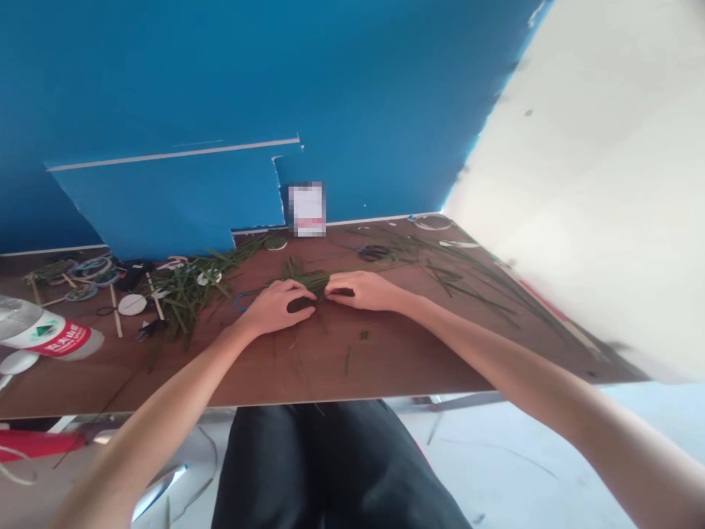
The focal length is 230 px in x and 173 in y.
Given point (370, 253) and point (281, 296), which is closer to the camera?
point (281, 296)

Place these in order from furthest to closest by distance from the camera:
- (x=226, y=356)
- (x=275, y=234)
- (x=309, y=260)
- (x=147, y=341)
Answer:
1. (x=275, y=234)
2. (x=309, y=260)
3. (x=147, y=341)
4. (x=226, y=356)

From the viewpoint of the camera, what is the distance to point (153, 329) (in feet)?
1.083

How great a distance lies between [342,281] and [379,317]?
0.101m

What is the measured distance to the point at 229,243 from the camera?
0.489 meters

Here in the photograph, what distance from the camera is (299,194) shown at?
1.622 ft

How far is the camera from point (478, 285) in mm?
479

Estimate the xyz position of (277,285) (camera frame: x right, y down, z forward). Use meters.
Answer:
(-0.130, 0.048, 0.383)

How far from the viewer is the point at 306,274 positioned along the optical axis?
0.467 m

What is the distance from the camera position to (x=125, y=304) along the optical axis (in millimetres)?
338

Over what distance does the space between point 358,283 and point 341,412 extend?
13.18 inches

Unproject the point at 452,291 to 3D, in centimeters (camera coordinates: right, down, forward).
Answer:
(16.8, 6.4, 46.4)

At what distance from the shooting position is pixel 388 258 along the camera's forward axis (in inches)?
20.52

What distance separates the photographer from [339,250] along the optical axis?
21.13 inches

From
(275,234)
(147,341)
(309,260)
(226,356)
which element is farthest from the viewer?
(275,234)

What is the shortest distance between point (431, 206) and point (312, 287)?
1.432ft

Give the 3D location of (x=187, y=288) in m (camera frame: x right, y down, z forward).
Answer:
(-0.329, 0.064, 0.398)

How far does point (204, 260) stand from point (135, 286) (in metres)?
0.161

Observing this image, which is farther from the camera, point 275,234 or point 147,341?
point 275,234

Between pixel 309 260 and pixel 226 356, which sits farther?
pixel 309 260

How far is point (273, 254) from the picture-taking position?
0.512 meters

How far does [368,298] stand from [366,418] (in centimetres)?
31.7

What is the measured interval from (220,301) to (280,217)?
26.8 centimetres
